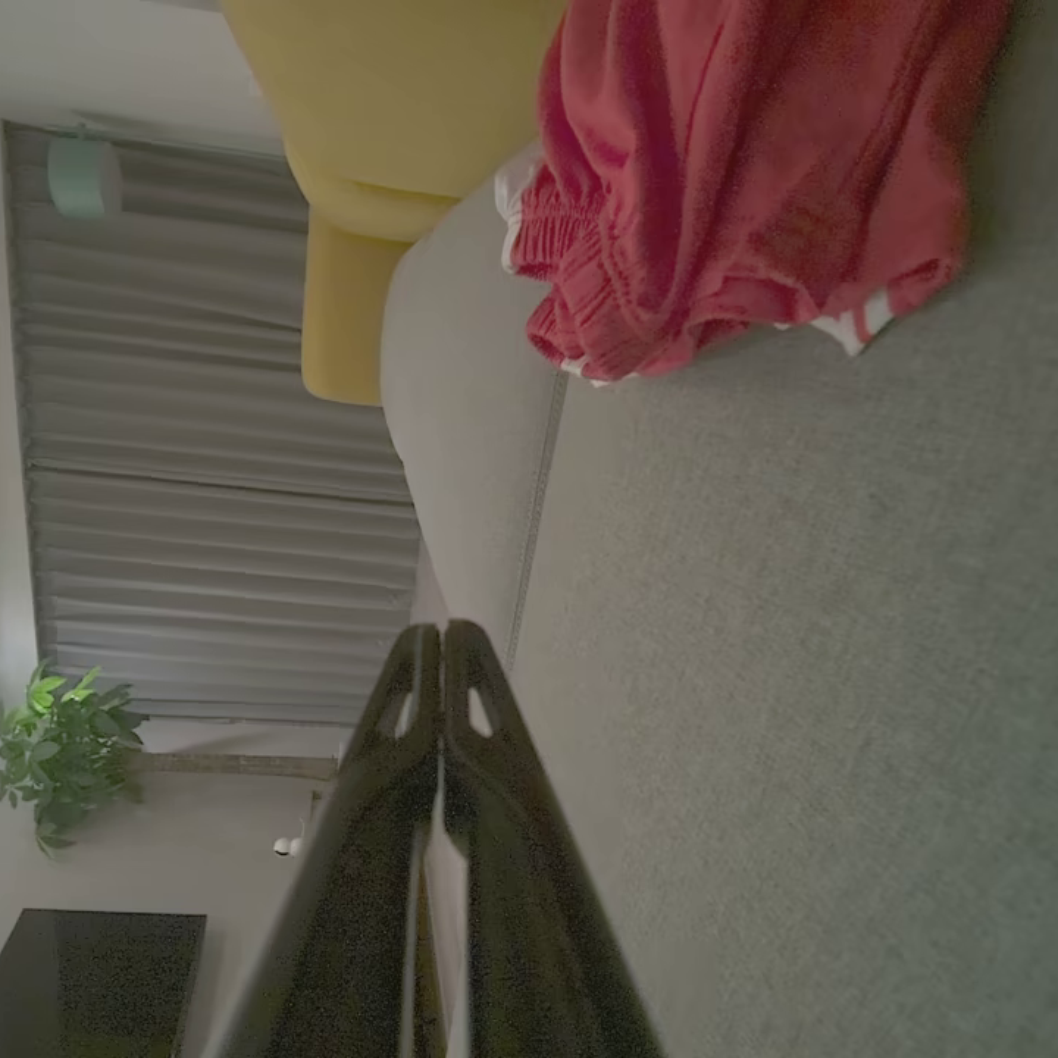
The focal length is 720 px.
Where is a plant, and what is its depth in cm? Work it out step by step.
Position in the image: (63, 736)
Endpoints: (61, 847), (70, 689)
Size in the image = √((70 - 61)² + (847 - 689)²) = 158 px
True size ≈ 71.6 cm
Depth = focal length · true size / size in the image = 720 · 71.6 / 158 = 326.3 cm
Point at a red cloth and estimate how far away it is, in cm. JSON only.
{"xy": [744, 196], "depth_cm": 15.4}
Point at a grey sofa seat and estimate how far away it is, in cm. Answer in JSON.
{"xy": [945, 659], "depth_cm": 14.1}
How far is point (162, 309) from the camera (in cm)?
340.2
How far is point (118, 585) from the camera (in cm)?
388.5
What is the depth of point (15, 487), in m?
3.511
